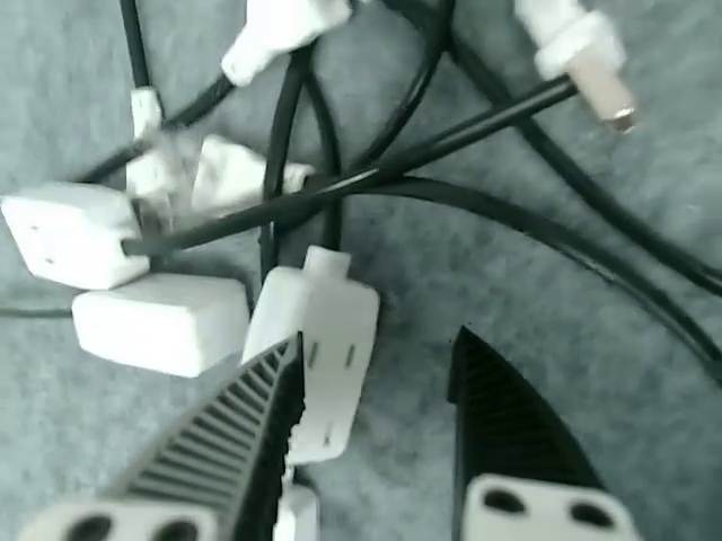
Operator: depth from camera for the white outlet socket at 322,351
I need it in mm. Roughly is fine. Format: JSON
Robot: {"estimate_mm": 128}
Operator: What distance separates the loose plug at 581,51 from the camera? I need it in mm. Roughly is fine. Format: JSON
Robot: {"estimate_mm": 100}
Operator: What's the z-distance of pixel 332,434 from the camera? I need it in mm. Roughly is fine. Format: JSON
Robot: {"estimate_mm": 132}
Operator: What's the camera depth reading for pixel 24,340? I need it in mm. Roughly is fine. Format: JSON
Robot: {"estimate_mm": 213}
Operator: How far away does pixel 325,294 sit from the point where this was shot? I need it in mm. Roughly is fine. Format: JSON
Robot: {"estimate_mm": 127}
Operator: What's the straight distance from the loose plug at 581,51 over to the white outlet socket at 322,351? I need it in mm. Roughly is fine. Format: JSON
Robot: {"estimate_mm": 87}
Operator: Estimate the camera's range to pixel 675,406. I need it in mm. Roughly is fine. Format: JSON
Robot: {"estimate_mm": 113}
